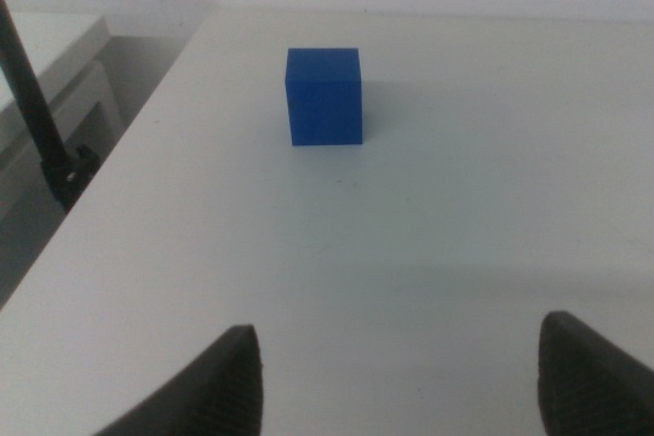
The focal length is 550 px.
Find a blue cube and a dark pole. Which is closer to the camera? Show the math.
Blue cube: at (321, 68), depth ≈ 37.4 cm
Dark pole: at (68, 171), depth ≈ 45.7 cm
Compare the depths: 37.4 < 45.7
Closer to the camera: blue cube
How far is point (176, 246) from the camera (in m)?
0.31
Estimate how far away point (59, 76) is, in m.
0.49
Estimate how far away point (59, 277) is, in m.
0.29
